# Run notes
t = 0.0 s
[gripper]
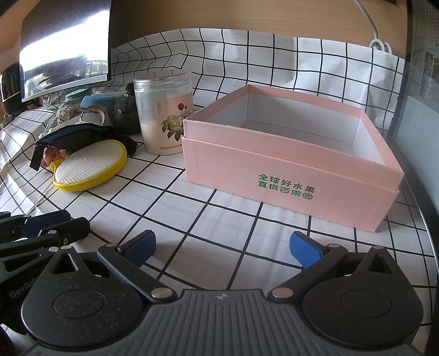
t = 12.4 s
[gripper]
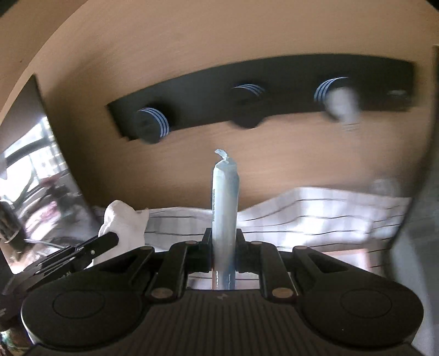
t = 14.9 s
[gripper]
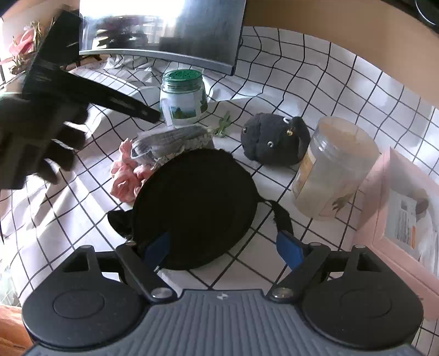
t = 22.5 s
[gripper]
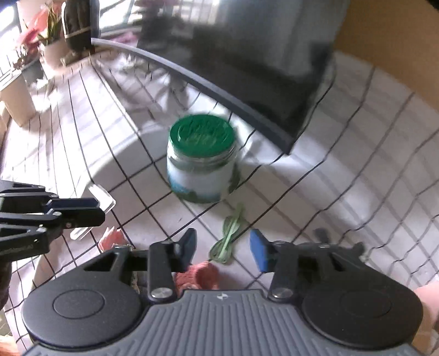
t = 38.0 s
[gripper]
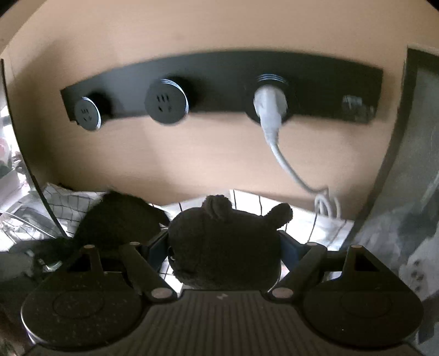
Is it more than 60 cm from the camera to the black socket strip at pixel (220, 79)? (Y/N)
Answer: N
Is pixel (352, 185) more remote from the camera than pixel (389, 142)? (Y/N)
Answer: Y
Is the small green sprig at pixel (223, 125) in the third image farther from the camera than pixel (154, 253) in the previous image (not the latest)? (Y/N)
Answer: Y
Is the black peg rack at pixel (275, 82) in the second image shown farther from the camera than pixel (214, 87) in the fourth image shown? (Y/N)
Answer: Y
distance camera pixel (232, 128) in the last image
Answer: ~28 cm
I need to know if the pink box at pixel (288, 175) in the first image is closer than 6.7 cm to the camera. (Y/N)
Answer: N
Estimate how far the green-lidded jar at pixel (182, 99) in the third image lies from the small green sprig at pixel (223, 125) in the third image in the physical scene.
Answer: ~8 cm
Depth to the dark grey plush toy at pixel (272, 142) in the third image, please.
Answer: ~23 cm
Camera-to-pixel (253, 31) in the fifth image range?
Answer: ~20 cm
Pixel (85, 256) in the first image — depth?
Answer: ~7 cm
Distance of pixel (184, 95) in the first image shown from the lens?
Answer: ~22 cm
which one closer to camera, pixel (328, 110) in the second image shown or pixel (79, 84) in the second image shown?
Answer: pixel (328, 110) in the second image shown
